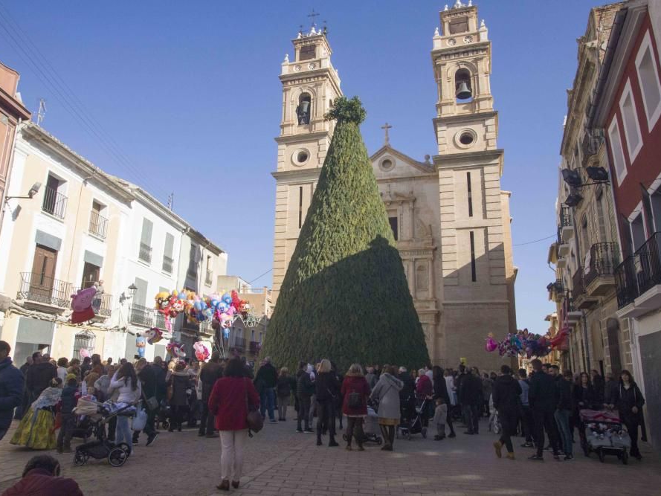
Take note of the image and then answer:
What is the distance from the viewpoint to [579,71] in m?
15.3

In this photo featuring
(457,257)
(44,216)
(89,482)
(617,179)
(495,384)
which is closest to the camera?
(89,482)

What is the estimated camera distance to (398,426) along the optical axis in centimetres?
1069

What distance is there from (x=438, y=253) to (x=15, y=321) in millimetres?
20540

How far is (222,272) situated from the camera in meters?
35.2

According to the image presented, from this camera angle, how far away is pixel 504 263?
2603 centimetres

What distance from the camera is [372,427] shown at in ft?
32.3

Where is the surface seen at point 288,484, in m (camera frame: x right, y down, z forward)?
(-0.49, 2.74, 5.86)

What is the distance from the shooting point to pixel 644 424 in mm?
10763

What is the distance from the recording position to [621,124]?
11392 millimetres

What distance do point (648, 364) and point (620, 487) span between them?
4405 mm

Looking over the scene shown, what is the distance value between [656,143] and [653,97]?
94cm

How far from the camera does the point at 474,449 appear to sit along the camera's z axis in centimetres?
959

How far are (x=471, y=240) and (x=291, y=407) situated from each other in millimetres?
13482

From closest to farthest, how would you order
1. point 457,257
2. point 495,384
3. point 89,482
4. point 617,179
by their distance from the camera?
point 89,482 < point 495,384 < point 617,179 < point 457,257

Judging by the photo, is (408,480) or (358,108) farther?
(358,108)

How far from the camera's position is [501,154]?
2754cm

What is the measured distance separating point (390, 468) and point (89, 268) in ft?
55.2

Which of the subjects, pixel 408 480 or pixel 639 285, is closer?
pixel 408 480

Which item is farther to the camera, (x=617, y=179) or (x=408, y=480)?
(x=617, y=179)

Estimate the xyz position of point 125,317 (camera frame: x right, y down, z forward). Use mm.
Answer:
(-8878, 2990, 21624)

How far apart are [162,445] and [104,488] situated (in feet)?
11.2

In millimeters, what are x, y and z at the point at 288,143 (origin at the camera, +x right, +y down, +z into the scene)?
(-2639, -6513, 31330)
